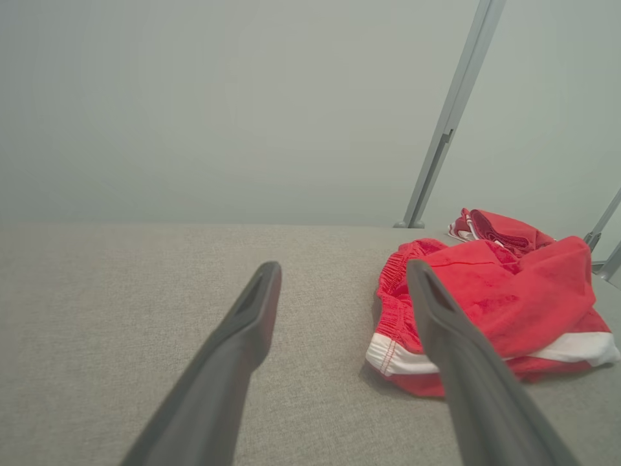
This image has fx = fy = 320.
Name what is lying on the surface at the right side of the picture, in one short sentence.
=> It is a crumpled piece of clothing with an elasticated edge.
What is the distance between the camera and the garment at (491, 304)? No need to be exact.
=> Roughly 236 mm
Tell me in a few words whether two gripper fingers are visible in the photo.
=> Yes, two are visible.
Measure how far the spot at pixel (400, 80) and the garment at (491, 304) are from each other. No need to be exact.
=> Roughly 593 mm
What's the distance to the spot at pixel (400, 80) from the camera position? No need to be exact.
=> Roughly 681 mm
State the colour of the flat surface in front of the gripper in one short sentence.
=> The surface is greyish beige.
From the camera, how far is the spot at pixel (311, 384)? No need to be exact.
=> Roughly 213 mm
